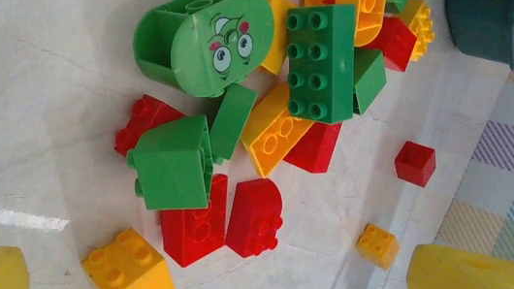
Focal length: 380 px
(1) Which sits closer to the frame's left border: the orange lego at pixel (127, 270) or the green brick at pixel (321, 32)?
Solution: the orange lego
(2) Put a dot at the midpoint of the green brick at pixel (321, 32) and the green lego at pixel (198, 43): is the green lego at pixel (198, 43) to the dot's left or right?
Solution: left
(3) Which answer, left or right, is the true side of the gripper where the orange lego at pixel (127, 270) sits in the camera view?
Solution: left
